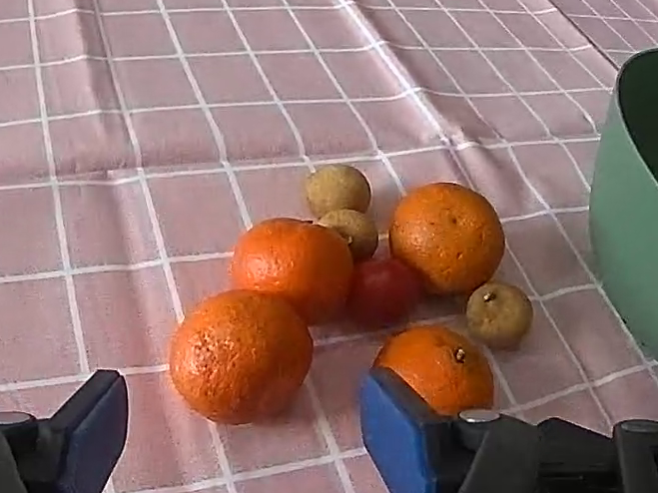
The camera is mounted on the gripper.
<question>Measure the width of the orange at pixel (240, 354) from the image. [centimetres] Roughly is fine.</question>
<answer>4 cm</answer>
